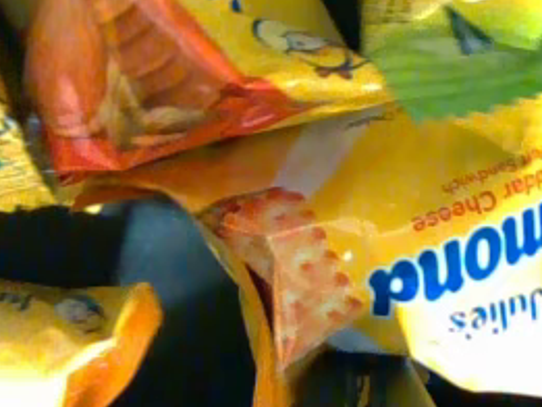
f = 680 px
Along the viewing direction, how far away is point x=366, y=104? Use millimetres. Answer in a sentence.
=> The camera is separated from point x=366, y=104 by 76 millimetres.
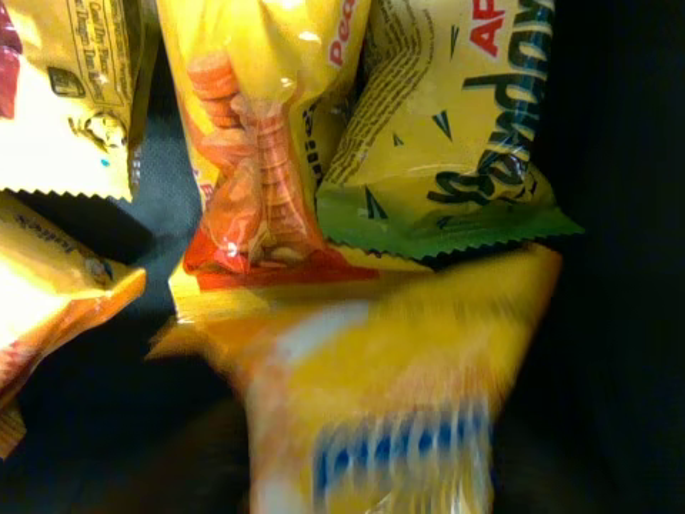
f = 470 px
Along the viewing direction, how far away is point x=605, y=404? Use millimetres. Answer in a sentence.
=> The camera is separated from point x=605, y=404 by 89 millimetres.
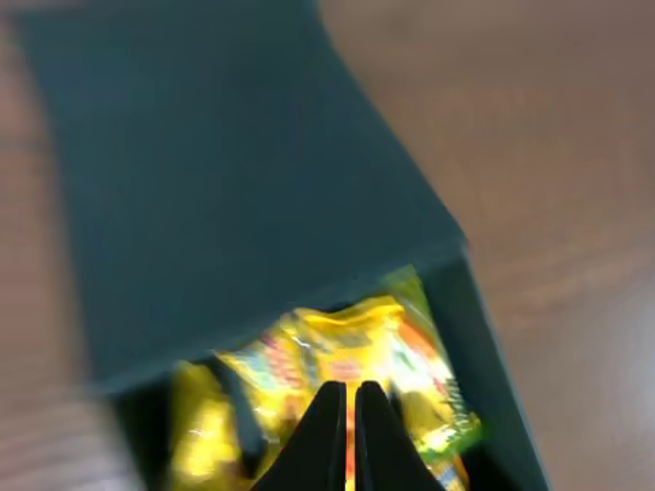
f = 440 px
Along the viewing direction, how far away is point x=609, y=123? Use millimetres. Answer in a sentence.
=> The camera is separated from point x=609, y=123 by 382 millimetres.
